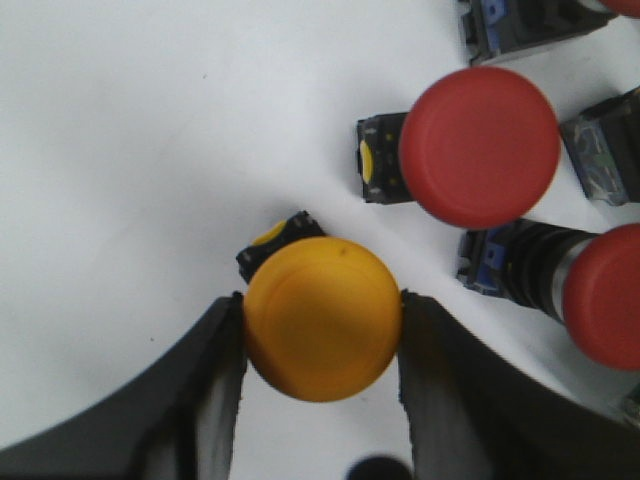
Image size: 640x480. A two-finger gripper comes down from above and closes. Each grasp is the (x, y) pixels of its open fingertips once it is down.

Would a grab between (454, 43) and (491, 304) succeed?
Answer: No

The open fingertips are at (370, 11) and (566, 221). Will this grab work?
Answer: No

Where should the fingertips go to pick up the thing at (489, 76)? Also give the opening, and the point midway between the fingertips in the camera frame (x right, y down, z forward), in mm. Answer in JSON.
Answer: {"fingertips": [[431, 45], [449, 255]], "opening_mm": 61, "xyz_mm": [35, -19, 144]}

